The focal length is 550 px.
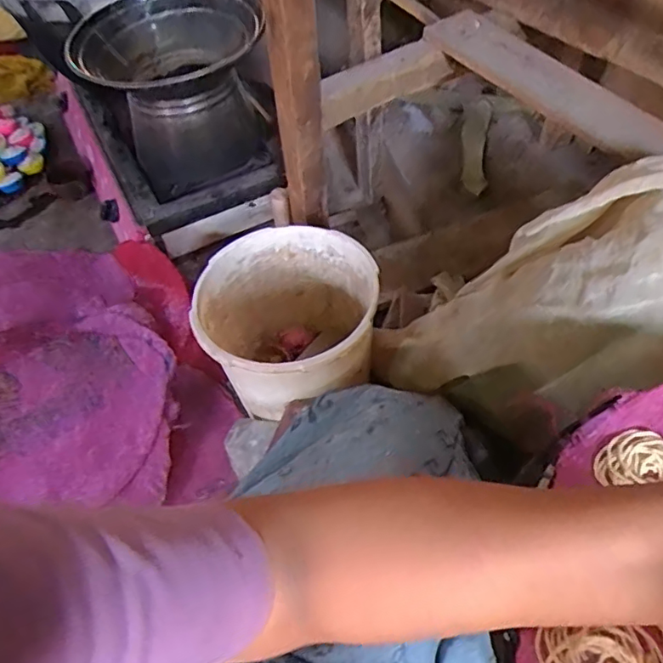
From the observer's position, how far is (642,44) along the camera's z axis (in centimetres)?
74.7

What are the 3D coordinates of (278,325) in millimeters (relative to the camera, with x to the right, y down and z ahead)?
(-85, -9, 888)

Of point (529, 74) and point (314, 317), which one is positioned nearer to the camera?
point (529, 74)

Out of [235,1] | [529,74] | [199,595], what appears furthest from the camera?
[235,1]

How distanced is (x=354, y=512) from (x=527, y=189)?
1.050m

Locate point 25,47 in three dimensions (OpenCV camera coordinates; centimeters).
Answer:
(-76.1, -70.6, 137.8)

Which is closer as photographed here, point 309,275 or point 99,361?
point 309,275

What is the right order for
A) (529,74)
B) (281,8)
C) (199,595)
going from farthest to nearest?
(529,74) > (281,8) > (199,595)

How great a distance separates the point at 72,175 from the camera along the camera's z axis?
121.1cm

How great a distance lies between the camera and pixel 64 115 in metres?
1.261

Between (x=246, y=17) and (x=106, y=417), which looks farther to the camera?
(x=246, y=17)

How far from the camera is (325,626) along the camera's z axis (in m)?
0.279

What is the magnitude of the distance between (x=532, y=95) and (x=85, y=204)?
89.4cm

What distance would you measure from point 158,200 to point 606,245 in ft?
2.398

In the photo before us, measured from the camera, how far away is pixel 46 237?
1.140 metres

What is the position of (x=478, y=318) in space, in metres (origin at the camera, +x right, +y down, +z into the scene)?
(0.177, -0.016, 0.670)

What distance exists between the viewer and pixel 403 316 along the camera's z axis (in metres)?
0.939

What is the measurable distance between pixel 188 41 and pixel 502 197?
67.9 centimetres

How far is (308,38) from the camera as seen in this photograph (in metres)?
0.652

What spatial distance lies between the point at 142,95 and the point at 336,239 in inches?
15.19

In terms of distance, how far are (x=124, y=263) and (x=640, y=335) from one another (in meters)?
0.881

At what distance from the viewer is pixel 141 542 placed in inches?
9.34

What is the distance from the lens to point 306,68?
0.695m
